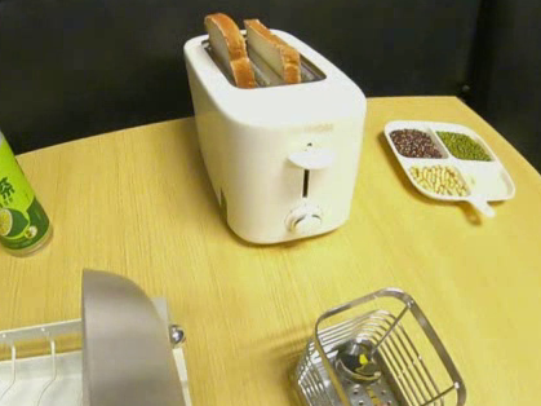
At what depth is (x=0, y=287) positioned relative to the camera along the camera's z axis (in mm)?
349

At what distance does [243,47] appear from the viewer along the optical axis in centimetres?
33.1

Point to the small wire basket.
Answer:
[381, 373]

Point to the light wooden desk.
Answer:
(520, 317)

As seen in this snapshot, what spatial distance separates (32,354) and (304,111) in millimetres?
315

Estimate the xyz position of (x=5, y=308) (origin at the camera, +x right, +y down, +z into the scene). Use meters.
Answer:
(-0.248, 0.108, 0.331)

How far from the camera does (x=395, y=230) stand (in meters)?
0.444

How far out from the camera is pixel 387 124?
1.837 feet

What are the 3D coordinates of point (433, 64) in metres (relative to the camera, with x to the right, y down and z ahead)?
(0.360, -0.346, 0.810)

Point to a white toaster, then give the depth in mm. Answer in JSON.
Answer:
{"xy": [282, 142], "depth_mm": 316}

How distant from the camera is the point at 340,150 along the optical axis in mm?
340

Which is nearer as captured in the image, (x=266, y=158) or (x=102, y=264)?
(x=266, y=158)

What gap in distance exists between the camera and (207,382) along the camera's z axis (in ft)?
0.986

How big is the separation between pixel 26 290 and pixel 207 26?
0.342 m

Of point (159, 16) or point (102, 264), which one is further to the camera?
point (159, 16)

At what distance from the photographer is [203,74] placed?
353 mm

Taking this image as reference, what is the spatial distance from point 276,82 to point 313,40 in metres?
0.357

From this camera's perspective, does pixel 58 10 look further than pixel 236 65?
Yes

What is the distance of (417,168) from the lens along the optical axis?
0.509 meters

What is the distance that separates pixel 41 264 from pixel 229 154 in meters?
0.228
